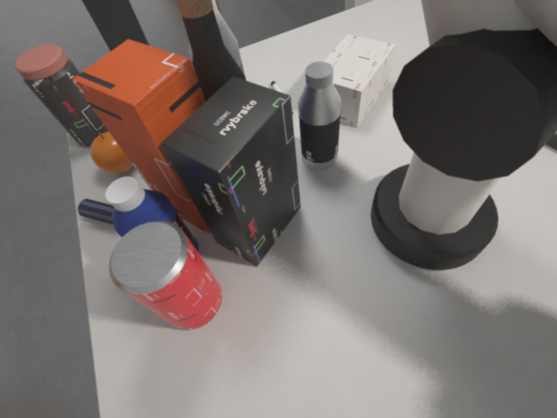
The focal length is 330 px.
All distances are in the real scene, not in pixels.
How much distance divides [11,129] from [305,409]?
219.4 cm

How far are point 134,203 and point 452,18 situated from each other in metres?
0.275

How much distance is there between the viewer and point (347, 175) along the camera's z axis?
1.443 ft

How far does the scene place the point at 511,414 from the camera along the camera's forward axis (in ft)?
0.919

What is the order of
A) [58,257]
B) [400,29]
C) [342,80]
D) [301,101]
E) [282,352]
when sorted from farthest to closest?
[58,257] → [400,29] → [342,80] → [301,101] → [282,352]

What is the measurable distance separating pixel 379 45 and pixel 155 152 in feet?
1.227

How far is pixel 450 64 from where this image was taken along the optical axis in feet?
0.638

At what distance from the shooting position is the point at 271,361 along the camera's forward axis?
0.324 metres

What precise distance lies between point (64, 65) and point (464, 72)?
475 millimetres

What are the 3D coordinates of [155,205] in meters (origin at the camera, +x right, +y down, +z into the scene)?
(-0.118, -0.003, 0.313)

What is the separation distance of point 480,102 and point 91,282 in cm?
42.6

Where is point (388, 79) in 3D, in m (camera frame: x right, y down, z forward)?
(0.176, -0.209, 0.526)

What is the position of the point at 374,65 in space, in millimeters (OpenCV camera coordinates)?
(135, -201, 460)

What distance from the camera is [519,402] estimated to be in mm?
284

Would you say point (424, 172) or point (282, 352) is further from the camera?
point (282, 352)

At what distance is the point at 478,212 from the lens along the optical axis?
0.350m

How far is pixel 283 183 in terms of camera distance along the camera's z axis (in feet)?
1.125

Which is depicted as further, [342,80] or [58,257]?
[58,257]

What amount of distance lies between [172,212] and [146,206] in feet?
0.097

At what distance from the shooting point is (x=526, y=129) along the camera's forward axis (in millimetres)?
185

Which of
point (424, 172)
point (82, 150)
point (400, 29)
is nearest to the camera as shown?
point (424, 172)

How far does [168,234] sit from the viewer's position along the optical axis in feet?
0.896
